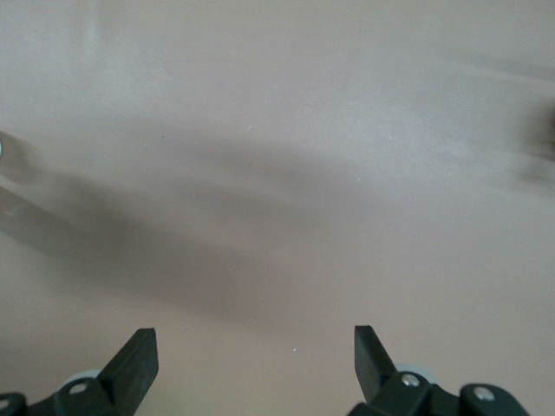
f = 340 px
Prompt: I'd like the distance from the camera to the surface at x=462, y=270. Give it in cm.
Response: 53.7cm or so.

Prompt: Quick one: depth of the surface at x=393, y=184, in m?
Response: It's 0.528m away.

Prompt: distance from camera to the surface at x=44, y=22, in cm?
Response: It's about 56.7cm away.

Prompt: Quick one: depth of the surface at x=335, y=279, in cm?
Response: Somewhere near 57.3cm.

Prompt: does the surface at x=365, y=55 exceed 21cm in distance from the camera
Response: yes

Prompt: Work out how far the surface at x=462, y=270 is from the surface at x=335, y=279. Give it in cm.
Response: Close to 20.4cm.

